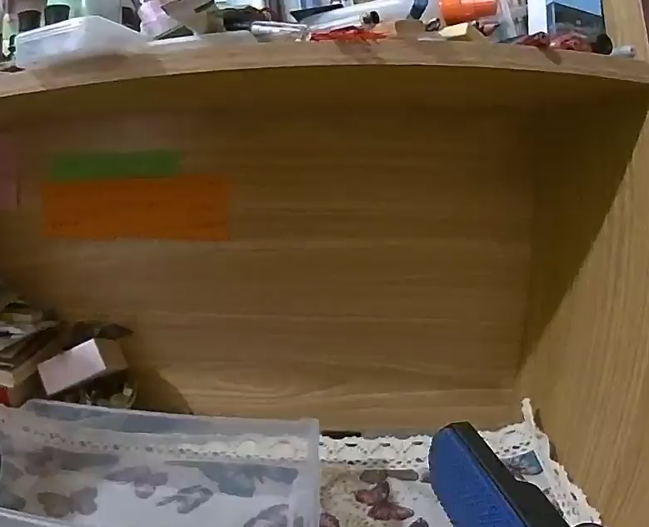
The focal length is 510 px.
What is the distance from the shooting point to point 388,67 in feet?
0.907

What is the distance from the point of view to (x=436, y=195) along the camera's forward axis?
0.499m

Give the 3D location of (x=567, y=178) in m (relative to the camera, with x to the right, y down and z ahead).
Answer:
(0.220, -0.075, 0.419)

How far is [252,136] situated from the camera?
0.483 meters

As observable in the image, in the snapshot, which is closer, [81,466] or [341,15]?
[341,15]

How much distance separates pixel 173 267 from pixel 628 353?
423 mm

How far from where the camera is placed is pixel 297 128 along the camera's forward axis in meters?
0.483

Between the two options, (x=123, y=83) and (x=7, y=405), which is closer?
(x=123, y=83)

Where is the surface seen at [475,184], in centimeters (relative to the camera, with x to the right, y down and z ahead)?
(15.3, -7.8, 49.6)

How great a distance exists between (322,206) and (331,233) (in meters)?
0.028

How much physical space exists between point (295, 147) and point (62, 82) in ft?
0.837

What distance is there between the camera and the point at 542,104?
0.416 meters

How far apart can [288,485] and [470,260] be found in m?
0.280

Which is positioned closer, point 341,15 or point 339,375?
point 341,15

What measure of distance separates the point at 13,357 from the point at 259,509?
269 millimetres

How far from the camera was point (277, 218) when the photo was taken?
1.643 feet

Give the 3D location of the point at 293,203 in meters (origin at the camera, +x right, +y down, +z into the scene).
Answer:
(-0.029, -0.058, 0.498)

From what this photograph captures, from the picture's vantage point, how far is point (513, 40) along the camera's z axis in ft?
0.945

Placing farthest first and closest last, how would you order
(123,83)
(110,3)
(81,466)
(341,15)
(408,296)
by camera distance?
1. (408,296)
2. (81,466)
3. (110,3)
4. (341,15)
5. (123,83)

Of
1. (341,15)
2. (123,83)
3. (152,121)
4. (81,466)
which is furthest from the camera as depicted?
(152,121)

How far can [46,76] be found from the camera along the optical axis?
261 millimetres

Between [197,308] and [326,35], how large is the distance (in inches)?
12.98

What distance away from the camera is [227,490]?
1.333 ft
